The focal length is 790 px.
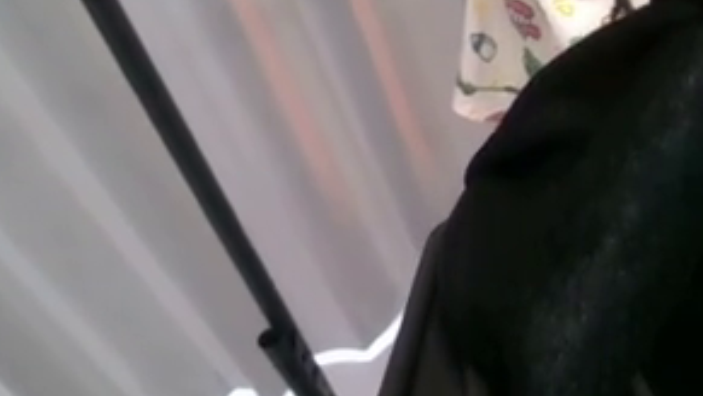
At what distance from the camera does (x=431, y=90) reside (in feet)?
4.217

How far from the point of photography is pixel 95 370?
1.398 metres

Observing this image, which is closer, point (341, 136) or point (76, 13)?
point (76, 13)

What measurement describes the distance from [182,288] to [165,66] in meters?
0.400

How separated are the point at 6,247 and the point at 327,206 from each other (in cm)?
50.0

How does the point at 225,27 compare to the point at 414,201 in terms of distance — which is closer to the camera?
the point at 225,27

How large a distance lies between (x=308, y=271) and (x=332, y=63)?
0.391 m

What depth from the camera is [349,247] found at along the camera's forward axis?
140.8cm

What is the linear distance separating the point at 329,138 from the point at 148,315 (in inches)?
17.33

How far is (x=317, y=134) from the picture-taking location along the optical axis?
50.05 inches

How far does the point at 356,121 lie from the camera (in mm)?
1280

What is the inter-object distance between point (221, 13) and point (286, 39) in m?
0.101

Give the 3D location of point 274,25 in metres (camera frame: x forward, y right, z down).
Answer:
(1.159, -0.108, -0.245)

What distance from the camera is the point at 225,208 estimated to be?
62.5 cm

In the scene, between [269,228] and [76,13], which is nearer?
[76,13]

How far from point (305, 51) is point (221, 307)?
1.607 ft

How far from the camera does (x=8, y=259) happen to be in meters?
1.238

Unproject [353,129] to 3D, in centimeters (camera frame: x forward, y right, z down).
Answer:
(128.3, 0.6, -10.8)

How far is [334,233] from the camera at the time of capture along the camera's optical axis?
4.539 ft

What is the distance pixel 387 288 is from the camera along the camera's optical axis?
4.852ft

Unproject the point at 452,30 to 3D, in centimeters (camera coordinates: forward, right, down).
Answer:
(123.8, 16.0, -26.0)
